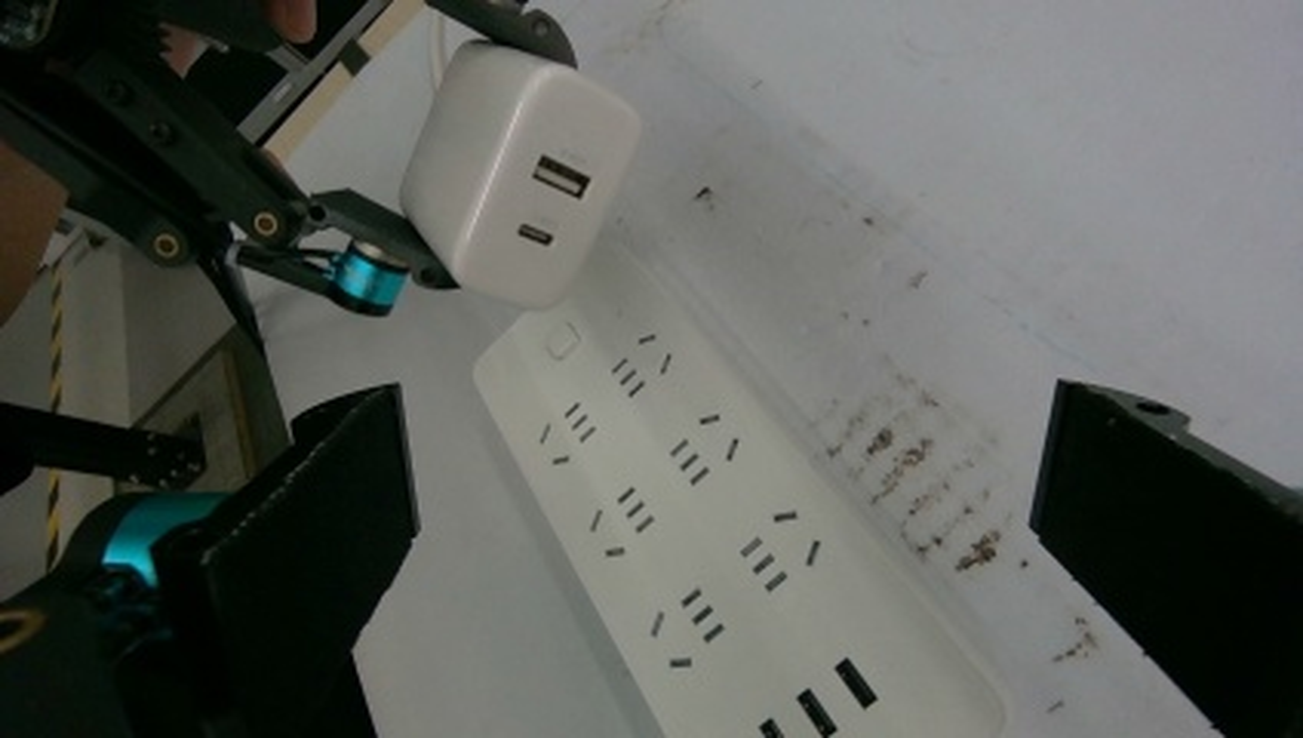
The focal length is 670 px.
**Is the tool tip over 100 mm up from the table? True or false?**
true

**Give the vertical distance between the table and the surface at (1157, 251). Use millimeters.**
0 mm

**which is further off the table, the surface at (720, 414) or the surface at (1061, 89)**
the surface at (720, 414)

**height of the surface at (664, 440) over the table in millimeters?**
28 mm

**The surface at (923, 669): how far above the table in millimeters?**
29 mm

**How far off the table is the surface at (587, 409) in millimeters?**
28 mm

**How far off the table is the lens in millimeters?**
232 mm

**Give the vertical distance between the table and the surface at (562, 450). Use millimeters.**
28 mm

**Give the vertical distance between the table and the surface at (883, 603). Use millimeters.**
28 mm

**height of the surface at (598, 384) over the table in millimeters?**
28 mm

